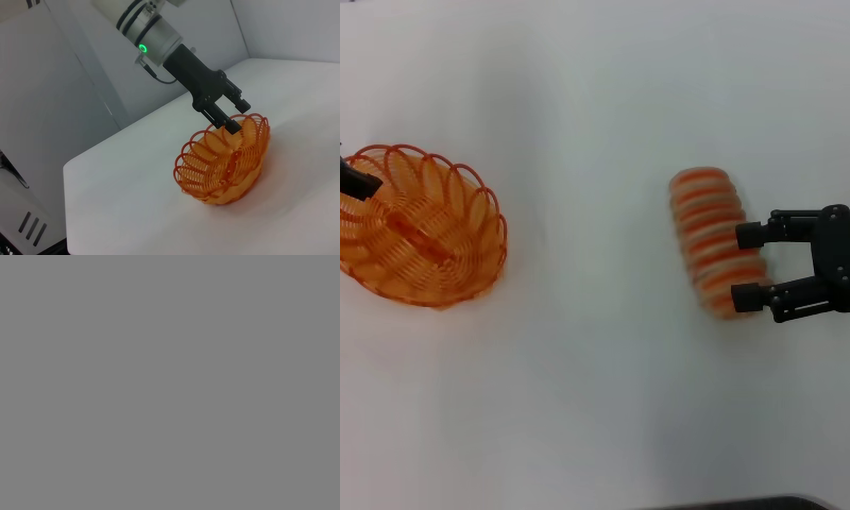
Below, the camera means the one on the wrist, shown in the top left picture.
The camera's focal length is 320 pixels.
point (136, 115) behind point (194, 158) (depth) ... 459 millimetres
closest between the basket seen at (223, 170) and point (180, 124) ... the basket seen at (223, 170)
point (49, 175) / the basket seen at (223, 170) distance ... 913 millimetres
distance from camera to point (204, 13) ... 875 millimetres
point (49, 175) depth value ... 1191 millimetres
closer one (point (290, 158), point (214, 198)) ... point (214, 198)
